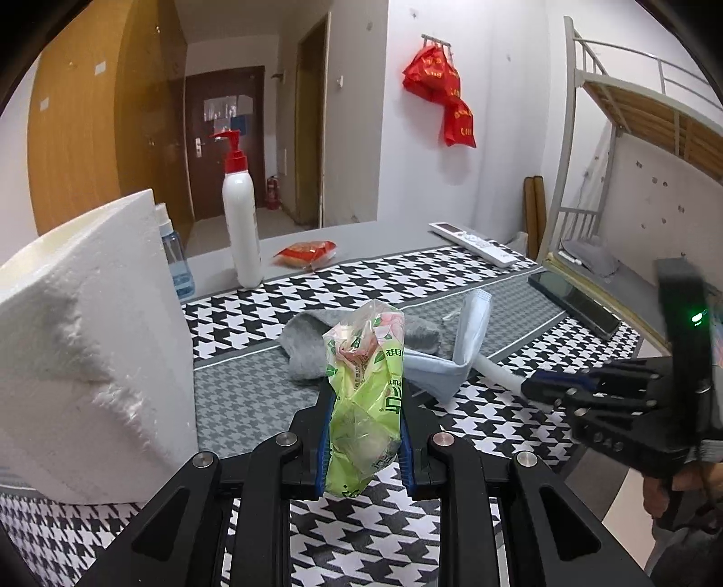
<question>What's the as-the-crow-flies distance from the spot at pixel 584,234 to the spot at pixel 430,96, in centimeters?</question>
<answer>134.3 centimeters</answer>
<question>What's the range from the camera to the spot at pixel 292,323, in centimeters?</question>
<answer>26.3 centimeters</answer>
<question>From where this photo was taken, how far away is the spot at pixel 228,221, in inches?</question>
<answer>11.2 inches</answer>
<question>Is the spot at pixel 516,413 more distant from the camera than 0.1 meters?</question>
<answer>yep</answer>
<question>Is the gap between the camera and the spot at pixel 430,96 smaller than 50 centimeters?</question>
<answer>nope</answer>
